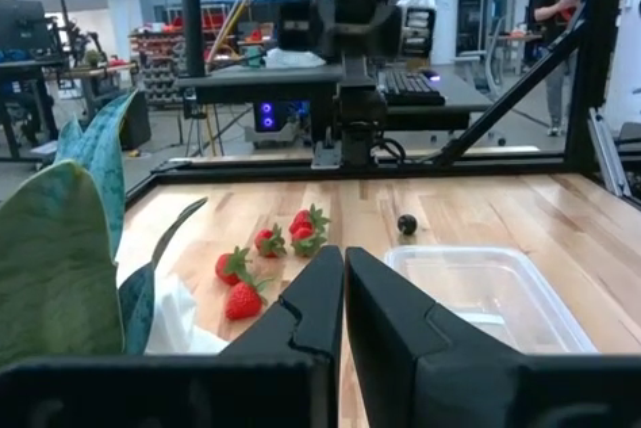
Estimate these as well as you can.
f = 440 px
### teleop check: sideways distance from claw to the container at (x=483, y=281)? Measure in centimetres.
Right 17.1 centimetres

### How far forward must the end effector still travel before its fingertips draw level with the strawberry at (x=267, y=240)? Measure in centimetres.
37.6 centimetres

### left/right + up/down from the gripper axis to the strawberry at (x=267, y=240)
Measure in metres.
Left 0.054 metres; down 0.182 metres

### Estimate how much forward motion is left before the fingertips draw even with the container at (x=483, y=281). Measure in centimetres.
28.7 centimetres

